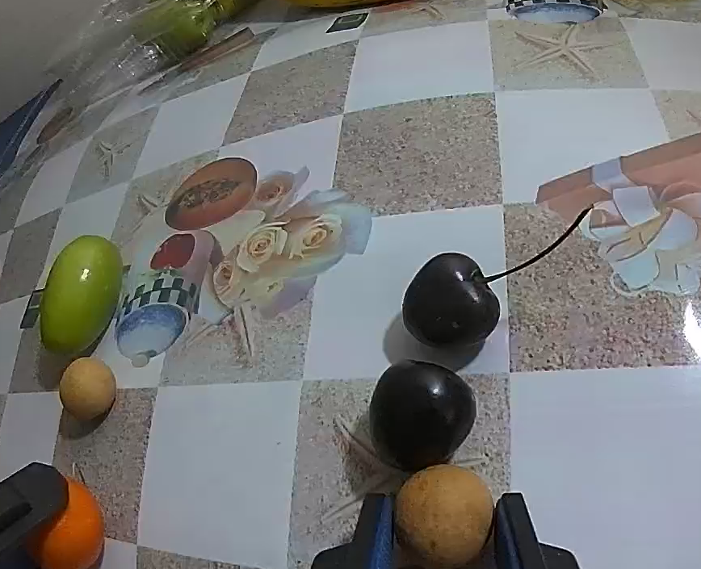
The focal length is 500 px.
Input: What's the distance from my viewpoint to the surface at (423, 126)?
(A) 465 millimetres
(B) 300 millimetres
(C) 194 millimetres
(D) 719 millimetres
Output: (C)
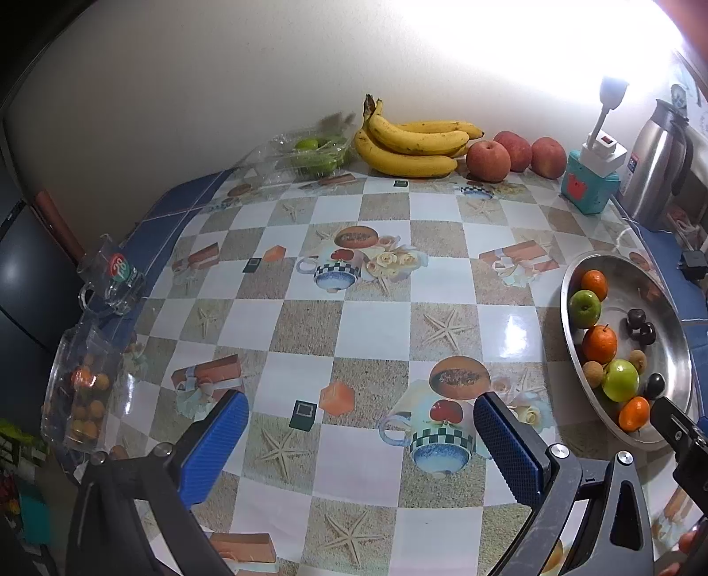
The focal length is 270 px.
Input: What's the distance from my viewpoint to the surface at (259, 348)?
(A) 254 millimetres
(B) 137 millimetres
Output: (A)
